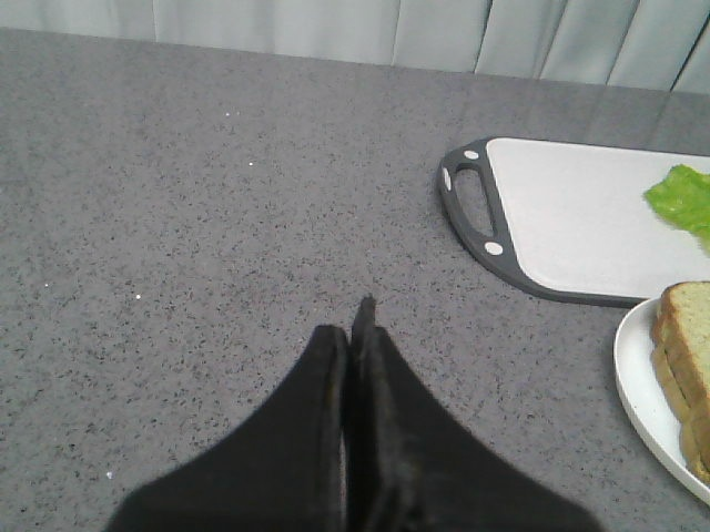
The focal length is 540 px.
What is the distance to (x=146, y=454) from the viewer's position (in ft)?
0.988

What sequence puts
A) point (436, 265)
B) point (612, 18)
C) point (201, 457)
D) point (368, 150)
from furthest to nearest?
point (612, 18), point (368, 150), point (436, 265), point (201, 457)

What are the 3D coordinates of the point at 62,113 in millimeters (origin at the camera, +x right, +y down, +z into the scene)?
(-302, -132, 564)

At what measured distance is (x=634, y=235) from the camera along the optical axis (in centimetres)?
48.3

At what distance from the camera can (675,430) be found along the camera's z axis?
0.338 meters

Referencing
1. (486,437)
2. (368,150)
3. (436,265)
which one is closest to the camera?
(486,437)

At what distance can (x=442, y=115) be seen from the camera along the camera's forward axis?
0.640 metres

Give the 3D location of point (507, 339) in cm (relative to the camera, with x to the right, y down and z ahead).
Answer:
(10.7, 7.0, 38.7)

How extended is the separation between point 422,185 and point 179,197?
22.4 cm

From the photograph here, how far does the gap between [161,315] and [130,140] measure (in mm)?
239

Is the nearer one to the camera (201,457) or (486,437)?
(201,457)

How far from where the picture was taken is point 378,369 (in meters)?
0.101

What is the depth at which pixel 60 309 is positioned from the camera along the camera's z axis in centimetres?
37.2

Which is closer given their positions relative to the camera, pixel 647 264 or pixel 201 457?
pixel 201 457

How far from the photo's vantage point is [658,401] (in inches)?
13.90

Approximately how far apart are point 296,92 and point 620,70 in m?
0.447

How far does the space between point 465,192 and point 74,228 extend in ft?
1.118

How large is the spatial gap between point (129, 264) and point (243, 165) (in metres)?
0.157

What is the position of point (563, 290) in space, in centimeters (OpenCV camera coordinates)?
(15.9, 3.8, 42.0)

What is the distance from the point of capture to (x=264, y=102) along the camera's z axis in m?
0.625

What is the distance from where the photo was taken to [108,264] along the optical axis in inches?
16.04

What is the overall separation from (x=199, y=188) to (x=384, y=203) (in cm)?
16.7

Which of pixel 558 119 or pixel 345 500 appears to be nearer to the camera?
pixel 345 500
